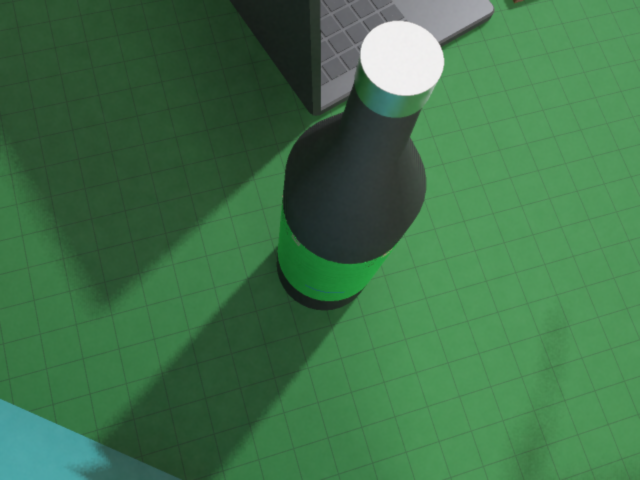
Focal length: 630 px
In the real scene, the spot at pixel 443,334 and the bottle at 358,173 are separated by 25.7 cm, point to point.
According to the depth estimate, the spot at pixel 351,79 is 55.1 cm from the camera.
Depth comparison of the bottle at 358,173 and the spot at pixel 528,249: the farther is the spot at pixel 528,249.
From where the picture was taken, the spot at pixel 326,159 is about 29.6 cm away.
